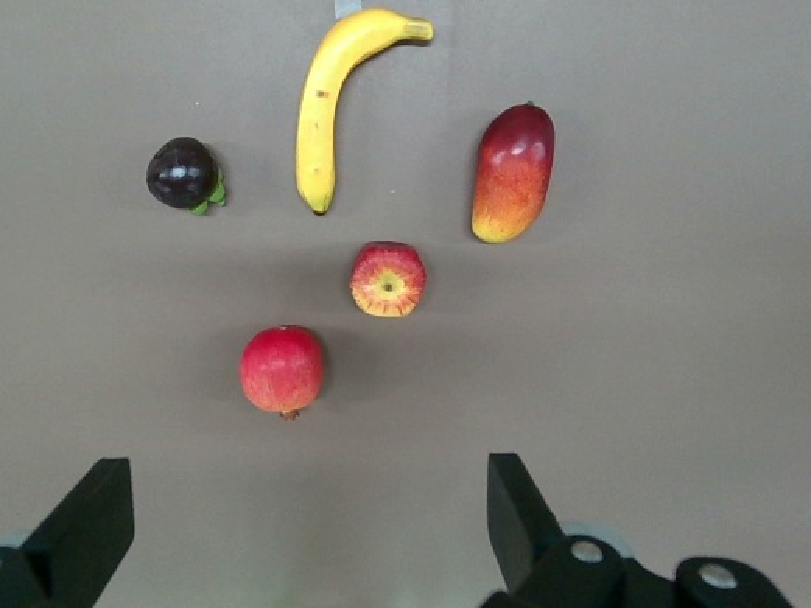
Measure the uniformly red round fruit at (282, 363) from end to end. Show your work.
Physical size ≈ 7.8 cm
Edges: (267, 411), (295, 327)
Apparent size = √((295 − 267)² + (411 − 327)²) = 89 px
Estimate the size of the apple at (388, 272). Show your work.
Physical size ≈ 6.5 cm
Edges: (388, 241), (388, 316)
Apparent size = 316 − 241 = 75 px
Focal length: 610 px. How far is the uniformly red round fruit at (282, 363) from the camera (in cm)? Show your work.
Depth = focal length × physical size ÷ apparent size = 610 × 7.8 ÷ 89 = 53.5 cm
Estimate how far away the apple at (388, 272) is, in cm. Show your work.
Depth = focal length × physical size ÷ apparent size = 610 × 6.5 ÷ 75 = 52.9 cm
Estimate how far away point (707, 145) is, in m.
0.539
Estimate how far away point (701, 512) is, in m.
0.611
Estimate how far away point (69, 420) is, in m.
0.614
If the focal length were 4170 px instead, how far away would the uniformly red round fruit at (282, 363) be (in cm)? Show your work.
Depth = focal length × physical size ÷ apparent size = 4170 × 7.8 ÷ 89 = 365.5 cm
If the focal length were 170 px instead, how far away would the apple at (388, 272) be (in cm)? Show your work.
Depth = focal length × physical size ÷ apparent size = 170 × 6.5 ÷ 75 = 14.7 cm
